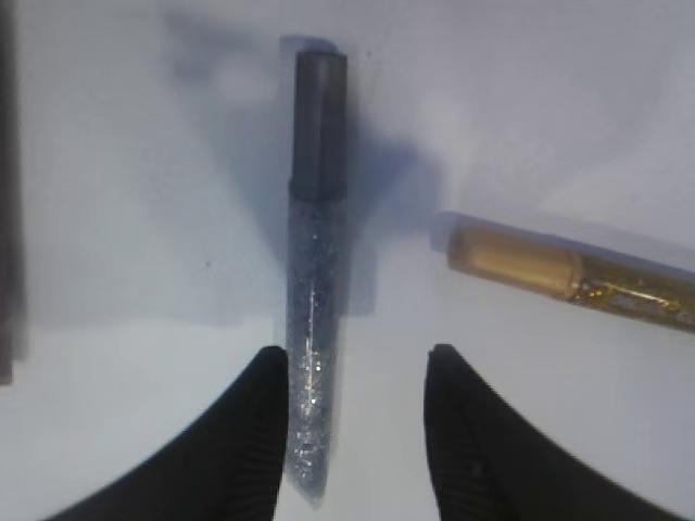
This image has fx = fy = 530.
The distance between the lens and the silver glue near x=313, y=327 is 14.0 cm.
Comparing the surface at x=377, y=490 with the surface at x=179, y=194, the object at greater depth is the surface at x=377, y=490.
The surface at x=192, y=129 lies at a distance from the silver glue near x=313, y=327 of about 5.8 cm.
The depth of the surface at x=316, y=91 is 11.6 cm.
